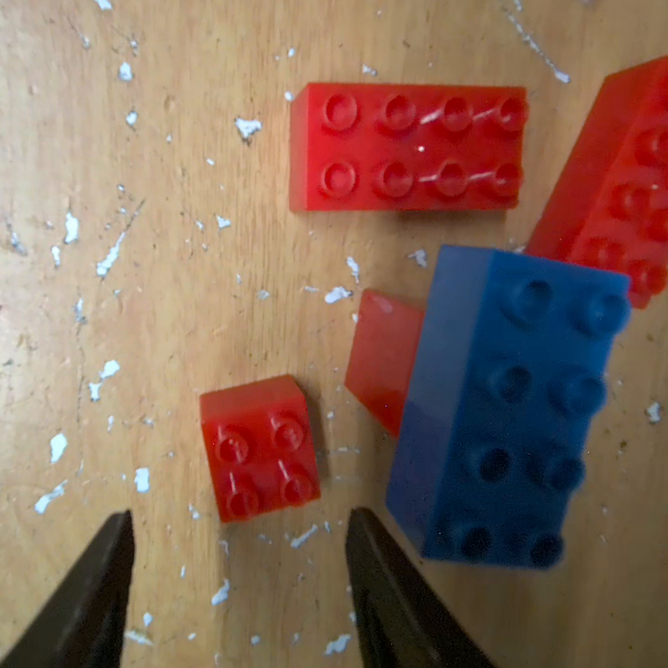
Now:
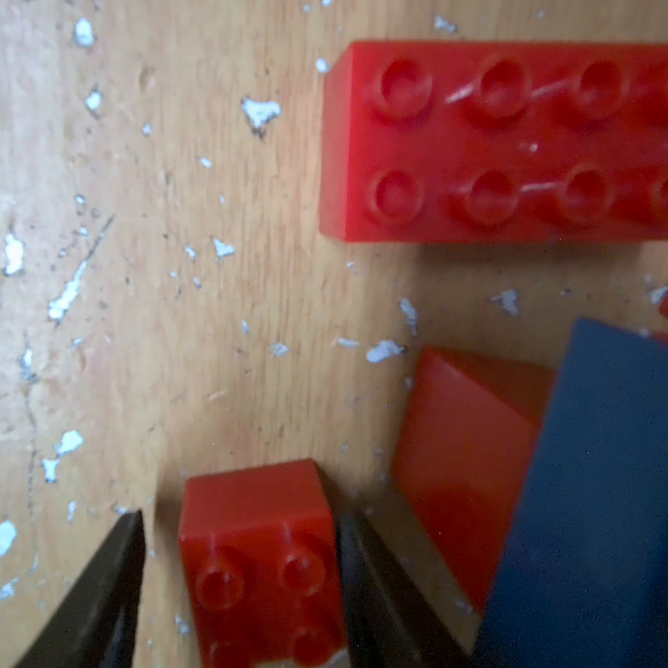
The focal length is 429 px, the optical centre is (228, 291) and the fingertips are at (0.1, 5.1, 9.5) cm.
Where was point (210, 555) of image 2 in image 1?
[223, 430]
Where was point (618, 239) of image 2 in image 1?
[475, 207]
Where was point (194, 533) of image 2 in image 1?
[209, 418]
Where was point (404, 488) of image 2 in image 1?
[353, 393]
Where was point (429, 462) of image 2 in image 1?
[367, 373]
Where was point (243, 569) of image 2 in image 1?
[246, 437]
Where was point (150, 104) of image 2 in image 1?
[171, 121]
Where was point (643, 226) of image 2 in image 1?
[489, 198]
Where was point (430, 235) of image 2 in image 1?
[360, 205]
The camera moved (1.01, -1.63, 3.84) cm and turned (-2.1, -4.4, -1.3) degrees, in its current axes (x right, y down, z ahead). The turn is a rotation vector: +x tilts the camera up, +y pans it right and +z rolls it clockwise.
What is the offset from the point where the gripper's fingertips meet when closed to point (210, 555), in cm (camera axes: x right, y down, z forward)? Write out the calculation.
Same point in image 1: (223, 430)
Lens distortion: small
Corrected for the turn = (223, 430) rotated by (2.1, 4.4, 1.3) degrees = (253, 413)
Parallax in y = 413 - 555 = -142 px
Pixels from centre = 413 - 291 = 122 px
Depth = (focal length × move down - pixels from centre × move ahead) / parallax = (429 × (-1.63) - 122 × 3.84) / (-142) = (-699.27 - 468.48) / (-142) = -1167.75 / (-142) = 8.2 cm
Right of the camera ≈ -0.4 cm
Down from the camera ≈ 4.8 cm
Offset = (right, down, depth) - fingertips = (-0.4, 4.8, 8.2) - (0.1, 5.1, 9.5) = (-0.5, -0.3, -1.3) cm
Between the fingers? yes
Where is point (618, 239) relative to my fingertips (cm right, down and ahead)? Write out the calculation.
Same point in image 1: (475, 207)
Lens distortion: small
Corrected for the turn = (475, 207) rotated by (2.1, 4.4, 1.3) degrees = (525, 192)
Parallax in x = 525 - 618 = -93 px
Pixels from centre = 525 - 228 = 297 px
Depth = (focal length × move right - pixels from centre × move ahead) / parallax = (429 × 1.01 - 297 × 3.84) / (-93) = (433.29 - 1140.48) / (-93) = -707.19 / (-93) = 7.6 cm
Right of the camera = (x - centre x) × depth / focal length = (618 - 228) × 7.6 / 429 = 6.9 cm
Down from the camera = (y - centre y) × depth / focal length = (239 - 291) × 7.6 / 429 = -0.9 cm
Offset = (right, down, depth) - fingertips = (6.9, -0.9, 7.6) - (0.1, 5.1, 9.5) = (6.8, -6.0, -1.9) cm
Between the fingers? no
